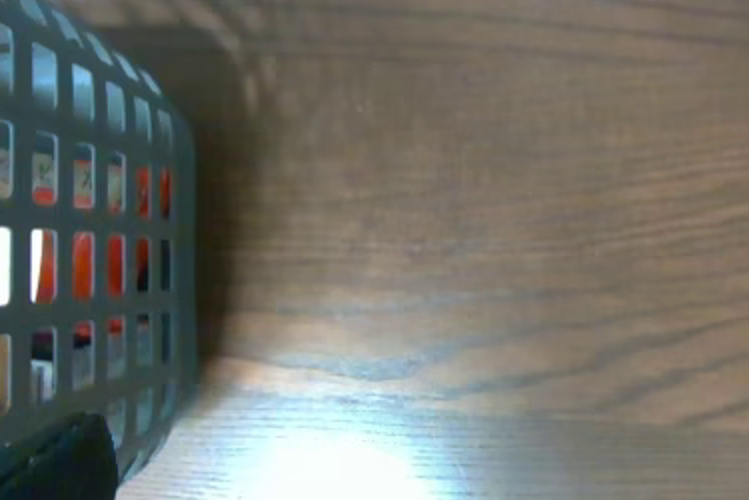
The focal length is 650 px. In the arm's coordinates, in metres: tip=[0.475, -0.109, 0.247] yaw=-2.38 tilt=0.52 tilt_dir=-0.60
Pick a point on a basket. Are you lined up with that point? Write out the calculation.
Basket: at (12, 213)
Spot straight below the gripper: (520, 332)
Offset right in the image ≈ -0.165 m
Offset up in the image ≈ 0.048 m
Image right, in the arm's axes = (cos(yaw), sin(yaw)) = (cos(-2.38), sin(-2.38)) = (-0.724, -0.690)
Image up, in the arm's axes = (-sin(yaw), cos(yaw)) = (0.690, -0.724)
Move = offset right × image right + offset up × image up = -0.165 × (-0.724, -0.690) + 0.048 × (0.690, -0.724) = (0.153, 0.079) m
Goal = tip + move = (0.475, -0.109) + (0.153, 0.079) = (0.628, -0.030) m
Distance to move = √(0.153² + 0.079²) = 0.172 m
Lined up (within 0.02 m)? 0.172 ≥ 0.02, so no
